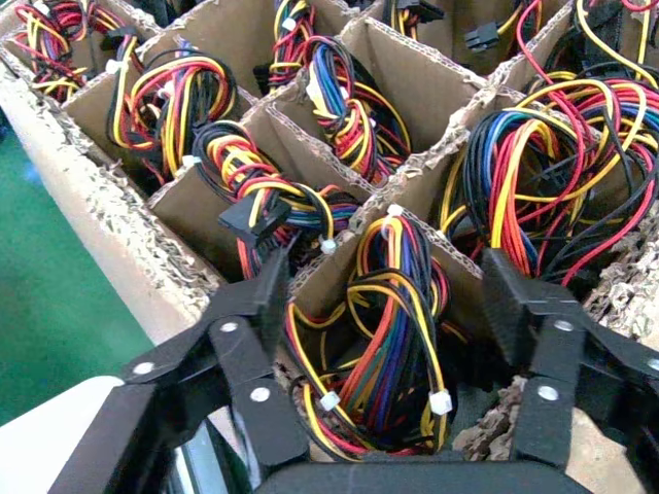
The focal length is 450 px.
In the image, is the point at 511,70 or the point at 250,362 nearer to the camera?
the point at 250,362

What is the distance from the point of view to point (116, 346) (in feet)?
3.605

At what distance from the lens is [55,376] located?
3.606ft

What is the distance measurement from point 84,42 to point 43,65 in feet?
0.116

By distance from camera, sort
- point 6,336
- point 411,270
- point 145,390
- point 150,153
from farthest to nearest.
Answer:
point 6,336
point 150,153
point 411,270
point 145,390

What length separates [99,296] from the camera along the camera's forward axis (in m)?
1.172

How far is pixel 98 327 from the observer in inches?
44.58

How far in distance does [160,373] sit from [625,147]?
191 mm

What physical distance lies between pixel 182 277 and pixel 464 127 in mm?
146

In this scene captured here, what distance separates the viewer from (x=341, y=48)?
0.744 ft

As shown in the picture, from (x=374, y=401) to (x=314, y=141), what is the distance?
0.425 feet

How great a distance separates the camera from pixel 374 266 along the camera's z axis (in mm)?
204

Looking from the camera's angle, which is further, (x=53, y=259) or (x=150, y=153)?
(x=53, y=259)

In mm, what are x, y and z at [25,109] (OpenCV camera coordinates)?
(-170, -77, 261)

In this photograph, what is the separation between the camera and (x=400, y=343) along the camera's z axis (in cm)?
15.5

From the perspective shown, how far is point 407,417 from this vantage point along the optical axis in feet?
0.535

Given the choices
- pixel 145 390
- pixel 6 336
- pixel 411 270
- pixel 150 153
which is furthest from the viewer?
pixel 6 336

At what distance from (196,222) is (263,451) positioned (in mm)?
192

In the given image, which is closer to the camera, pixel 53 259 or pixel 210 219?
pixel 210 219

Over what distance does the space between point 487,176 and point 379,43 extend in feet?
0.388

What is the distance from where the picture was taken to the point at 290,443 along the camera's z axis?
2.94 inches

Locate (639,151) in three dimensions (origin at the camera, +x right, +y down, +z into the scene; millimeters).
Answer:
(132, -41, 182)

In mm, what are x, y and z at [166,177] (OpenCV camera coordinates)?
(-87, -37, 248)
